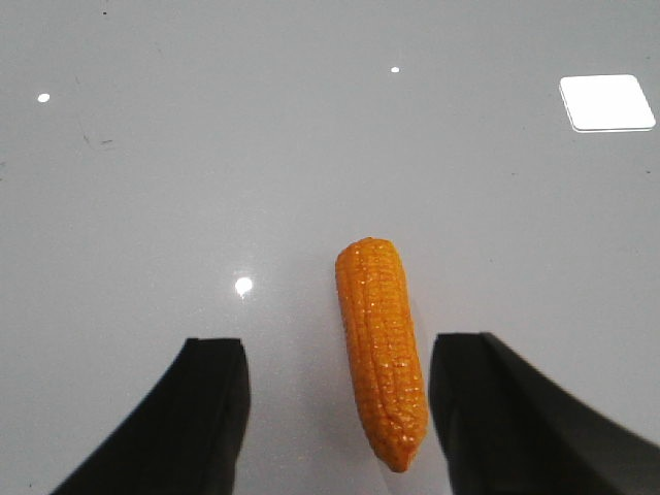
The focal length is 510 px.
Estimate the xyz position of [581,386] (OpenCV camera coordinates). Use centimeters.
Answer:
(15.0, 8.9, 30.3)

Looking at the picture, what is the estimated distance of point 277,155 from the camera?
433 millimetres

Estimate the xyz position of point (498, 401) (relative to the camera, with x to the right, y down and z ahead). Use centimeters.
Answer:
(3.0, 2.9, 9.0)

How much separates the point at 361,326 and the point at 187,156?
23.9 centimetres

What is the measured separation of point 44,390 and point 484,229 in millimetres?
315

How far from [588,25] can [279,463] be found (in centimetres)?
48.7

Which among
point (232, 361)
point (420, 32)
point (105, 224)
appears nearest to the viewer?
point (232, 361)

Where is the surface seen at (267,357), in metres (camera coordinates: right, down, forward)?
(-0.038, 0.079, 0.328)

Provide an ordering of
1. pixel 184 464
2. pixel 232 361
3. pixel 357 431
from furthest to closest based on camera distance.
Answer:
1. pixel 357 431
2. pixel 232 361
3. pixel 184 464

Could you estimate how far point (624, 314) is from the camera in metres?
0.326

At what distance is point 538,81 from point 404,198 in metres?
0.182

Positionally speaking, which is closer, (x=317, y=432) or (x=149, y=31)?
(x=317, y=432)

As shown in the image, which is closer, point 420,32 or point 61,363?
point 61,363

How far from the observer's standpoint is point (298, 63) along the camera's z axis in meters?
0.504

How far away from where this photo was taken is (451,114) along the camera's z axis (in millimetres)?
445

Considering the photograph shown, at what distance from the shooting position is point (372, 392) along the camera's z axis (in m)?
0.273

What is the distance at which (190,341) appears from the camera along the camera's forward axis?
0.369 ft

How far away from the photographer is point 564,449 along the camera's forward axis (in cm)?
7.3

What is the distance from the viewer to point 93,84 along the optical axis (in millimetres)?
510

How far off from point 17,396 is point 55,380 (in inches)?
0.96

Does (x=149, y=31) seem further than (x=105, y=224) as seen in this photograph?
Yes

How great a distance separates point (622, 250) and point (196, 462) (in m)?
0.357

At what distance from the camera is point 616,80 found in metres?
0.452
